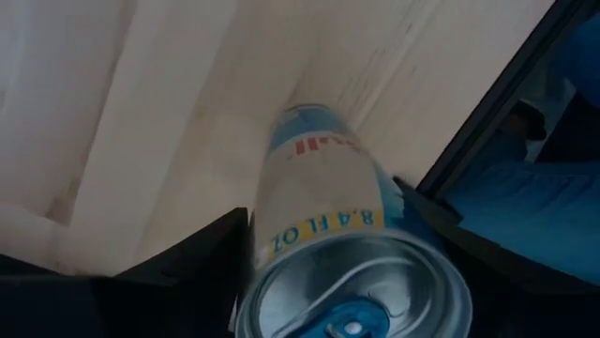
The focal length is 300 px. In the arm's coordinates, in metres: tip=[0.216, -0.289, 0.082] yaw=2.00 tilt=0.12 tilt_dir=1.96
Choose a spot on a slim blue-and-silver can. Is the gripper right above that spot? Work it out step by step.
Slim blue-and-silver can: pixel (328, 189)
Spot straight below the gripper: (330, 224)
Offset right in the image ~ -0.006 m
Offset up in the image ~ 0.024 m
Image right, in the arm's axes = (cos(yaw), sin(yaw)) = (cos(2.00), sin(2.00)) = (-0.416, 0.909)
Image up, in the arm's axes = (-sin(yaw), cos(yaw)) = (-0.909, -0.416)
Move = offset right * image right + offset up * image up = -0.006 * (-0.416, 0.909) + 0.024 * (-0.909, -0.416) = (-0.019, -0.015) m
New position = tip + move = (0.216, -0.289) + (-0.019, -0.015) = (0.197, -0.304) m
Distance to move = sqrt((-0.019)**2 + (-0.015)**2) = 0.024 m
Lined up (within 0.02 m)? 0.024 >= 0.02, so no
